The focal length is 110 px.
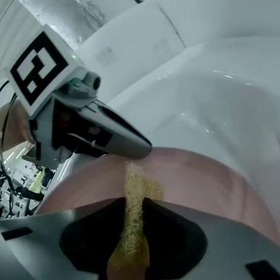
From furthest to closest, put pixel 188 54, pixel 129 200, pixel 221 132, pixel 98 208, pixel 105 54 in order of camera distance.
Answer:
1. pixel 105 54
2. pixel 188 54
3. pixel 221 132
4. pixel 129 200
5. pixel 98 208

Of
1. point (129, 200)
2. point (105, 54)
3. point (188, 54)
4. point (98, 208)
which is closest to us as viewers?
point (98, 208)

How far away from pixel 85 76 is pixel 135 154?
11.7 centimetres

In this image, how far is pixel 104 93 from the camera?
0.385 meters

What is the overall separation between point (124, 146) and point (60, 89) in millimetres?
85

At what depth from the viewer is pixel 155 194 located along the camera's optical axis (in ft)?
0.386

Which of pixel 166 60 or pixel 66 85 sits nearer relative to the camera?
pixel 66 85

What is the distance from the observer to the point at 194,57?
20.0 centimetres

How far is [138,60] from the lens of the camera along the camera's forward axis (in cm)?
33.8

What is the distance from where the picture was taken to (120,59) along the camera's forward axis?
12.99 inches

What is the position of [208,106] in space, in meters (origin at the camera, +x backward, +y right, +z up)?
(-0.167, 0.117, 0.057)

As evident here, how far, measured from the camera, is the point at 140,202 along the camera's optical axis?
9.9 cm

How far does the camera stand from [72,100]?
90mm

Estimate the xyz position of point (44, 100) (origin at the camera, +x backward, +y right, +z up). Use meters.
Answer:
(-0.067, -0.076, 0.033)

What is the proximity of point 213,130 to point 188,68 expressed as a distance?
0.128 metres

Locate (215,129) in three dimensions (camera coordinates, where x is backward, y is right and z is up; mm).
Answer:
(-166, 128, 19)

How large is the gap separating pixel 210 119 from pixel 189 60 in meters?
0.143

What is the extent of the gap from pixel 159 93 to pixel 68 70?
0.747ft

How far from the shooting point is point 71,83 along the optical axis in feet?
0.292

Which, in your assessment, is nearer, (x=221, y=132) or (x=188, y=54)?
(x=221, y=132)

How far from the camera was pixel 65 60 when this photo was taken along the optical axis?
0.062 m

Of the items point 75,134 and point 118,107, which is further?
point 118,107

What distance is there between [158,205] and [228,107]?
0.143 meters
